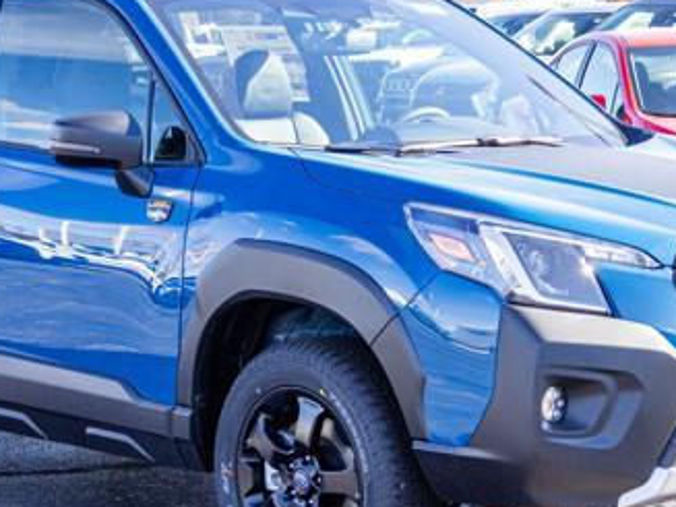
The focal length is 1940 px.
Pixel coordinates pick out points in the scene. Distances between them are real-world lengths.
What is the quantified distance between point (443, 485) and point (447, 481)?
0.02 m

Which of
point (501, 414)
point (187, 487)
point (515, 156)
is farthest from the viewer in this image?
point (187, 487)

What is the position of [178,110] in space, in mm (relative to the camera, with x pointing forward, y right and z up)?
(5596, -460, 412)

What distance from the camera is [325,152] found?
17.8 ft

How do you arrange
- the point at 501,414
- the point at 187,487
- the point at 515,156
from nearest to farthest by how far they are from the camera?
the point at 501,414 → the point at 515,156 → the point at 187,487

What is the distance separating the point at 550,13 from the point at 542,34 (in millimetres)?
289

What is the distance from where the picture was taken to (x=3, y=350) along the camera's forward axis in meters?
5.95

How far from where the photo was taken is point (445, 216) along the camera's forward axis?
4.89 m

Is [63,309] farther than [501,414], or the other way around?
[63,309]

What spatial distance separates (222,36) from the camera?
19.0ft

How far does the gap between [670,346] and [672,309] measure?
0.10 metres

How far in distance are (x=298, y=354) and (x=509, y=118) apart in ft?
4.31

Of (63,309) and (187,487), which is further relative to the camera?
(187,487)

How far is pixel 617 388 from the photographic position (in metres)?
4.68

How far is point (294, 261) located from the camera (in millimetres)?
5116

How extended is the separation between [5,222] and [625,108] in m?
6.29

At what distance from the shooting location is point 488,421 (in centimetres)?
476

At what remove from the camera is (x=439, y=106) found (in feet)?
19.6

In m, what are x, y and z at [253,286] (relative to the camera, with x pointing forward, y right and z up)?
(5.21, -0.23, -0.09)

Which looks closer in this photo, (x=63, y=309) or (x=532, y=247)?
(x=532, y=247)

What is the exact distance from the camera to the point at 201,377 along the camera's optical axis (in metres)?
5.45

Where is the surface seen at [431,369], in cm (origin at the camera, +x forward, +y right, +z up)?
(484, 23, -29)

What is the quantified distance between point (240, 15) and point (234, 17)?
0.09 ft
